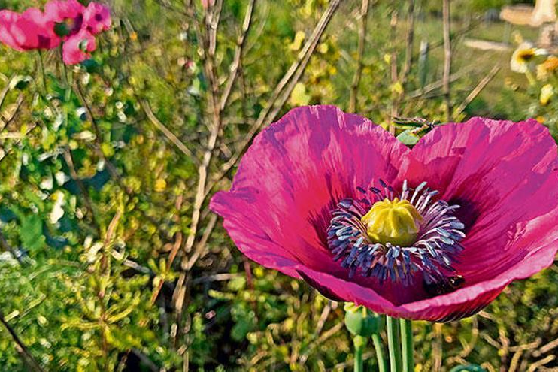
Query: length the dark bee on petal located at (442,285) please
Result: Roughly 0.4 in at its longest.
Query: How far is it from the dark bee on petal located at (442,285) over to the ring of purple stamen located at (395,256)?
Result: Roughly 0.6 in.
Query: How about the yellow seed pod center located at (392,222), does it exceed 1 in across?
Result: no
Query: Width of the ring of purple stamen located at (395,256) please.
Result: It measures about 1.4 in.
